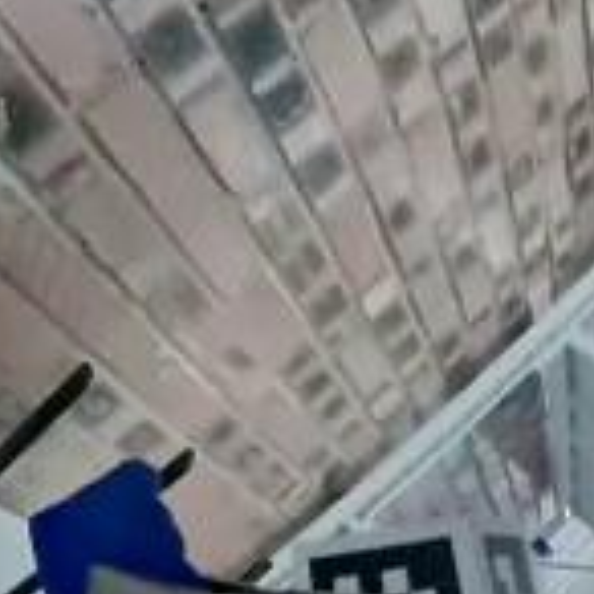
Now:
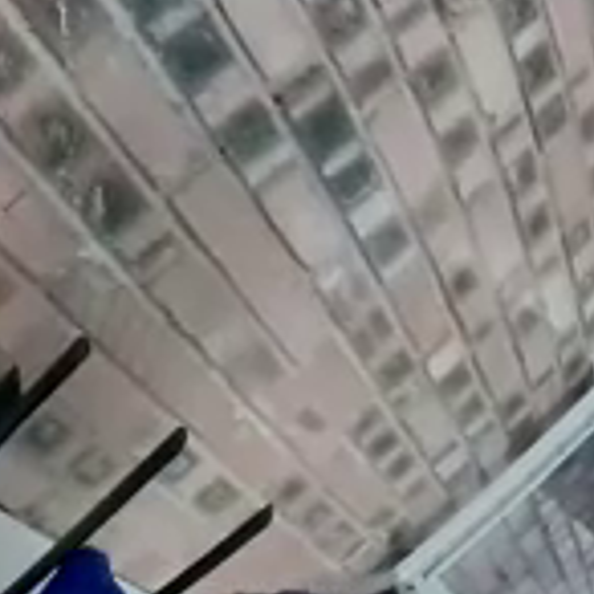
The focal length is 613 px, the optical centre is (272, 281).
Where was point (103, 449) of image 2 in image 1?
[16, 391]
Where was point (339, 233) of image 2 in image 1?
[269, 158]
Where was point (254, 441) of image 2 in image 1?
[179, 381]
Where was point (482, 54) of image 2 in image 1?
out of view
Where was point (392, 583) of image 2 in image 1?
[326, 527]
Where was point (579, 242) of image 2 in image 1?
[521, 177]
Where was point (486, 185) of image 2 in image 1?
[427, 111]
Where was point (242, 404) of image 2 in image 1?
[165, 342]
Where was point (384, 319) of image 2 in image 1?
[317, 251]
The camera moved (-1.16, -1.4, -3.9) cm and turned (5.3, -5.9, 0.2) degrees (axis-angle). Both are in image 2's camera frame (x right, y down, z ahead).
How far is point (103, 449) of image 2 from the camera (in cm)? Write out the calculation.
In image 1: (16, 391)
Lens distortion: too large to triangulate
Depth by eye ≈ 57.4 cm
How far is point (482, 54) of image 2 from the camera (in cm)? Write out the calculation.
In image 1: out of view, so can't triangulate
Depth by eye ≈ 57.6 cm
